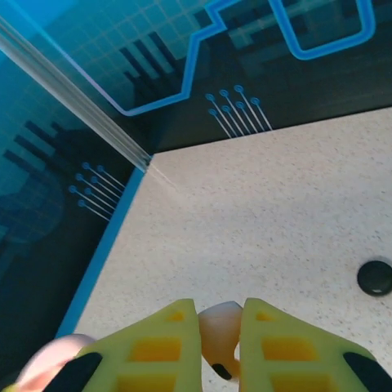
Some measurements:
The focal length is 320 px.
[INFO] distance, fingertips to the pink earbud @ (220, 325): 0.4 centimetres
